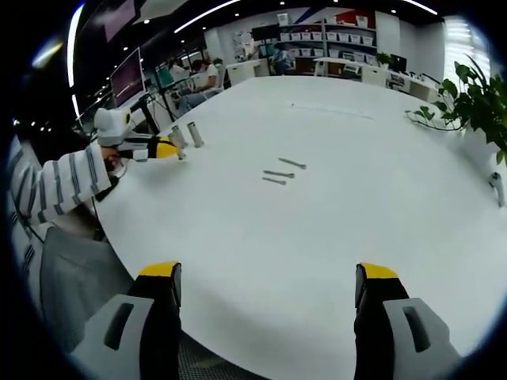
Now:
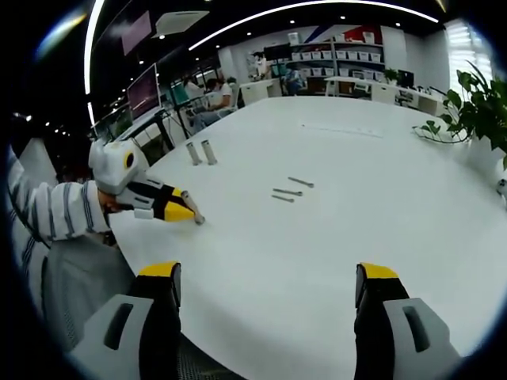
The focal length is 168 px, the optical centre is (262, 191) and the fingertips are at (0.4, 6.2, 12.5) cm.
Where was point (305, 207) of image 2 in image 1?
[297, 190]
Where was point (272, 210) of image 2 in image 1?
[263, 193]
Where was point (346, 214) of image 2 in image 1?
[340, 198]
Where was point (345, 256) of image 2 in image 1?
[340, 244]
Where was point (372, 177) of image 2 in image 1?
[365, 160]
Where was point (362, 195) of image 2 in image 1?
[355, 178]
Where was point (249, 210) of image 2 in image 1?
[240, 193]
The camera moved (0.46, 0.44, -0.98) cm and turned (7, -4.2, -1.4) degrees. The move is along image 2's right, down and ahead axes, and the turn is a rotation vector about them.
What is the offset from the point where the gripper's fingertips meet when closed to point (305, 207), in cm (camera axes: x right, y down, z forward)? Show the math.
Match in image 1: (297, 190)
Lens distortion: small
Without the rotation = (297, 190) rotated by (-7, 4.2, 1.4) degrees = (310, 212)
Parallax in x = 310 - 305 = 5 px, too small to triangulate
Depth by eye: about 25.0 cm
Right of the camera: about 6.6 cm
Down from the camera: about 2.4 cm
From the fingertips = (right, down, depth) - fingertips = (6.6, 2.4, 25.0) - (0.4, 6.2, 12.5) = (6.2, -3.8, 12.5) cm
Between the fingers? no
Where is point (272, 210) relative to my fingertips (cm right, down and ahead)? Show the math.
Match in image 1: (263, 193)
Lens distortion: small
Without the rotation = (263, 193) rotated by (-7, 4.2, 1.4) degrees = (275, 214)
Parallax in y = 214 - 210 = 4 px, too small to triangulate
Depth by eye: about 25.9 cm
Right of the camera = (x - centre x) * depth / focal length = (272 - 262) * 25.9 / 168 = 1.5 cm
Down from the camera = (y - centre y) * depth / focal length = (210 - 191) * 25.9 / 168 = 2.9 cm
From the fingertips = (right, down, depth) - fingertips = (1.5, 2.9, 25.9) - (0.4, 6.2, 12.5) = (1.1, -3.3, 13.4) cm
Between the fingers? no
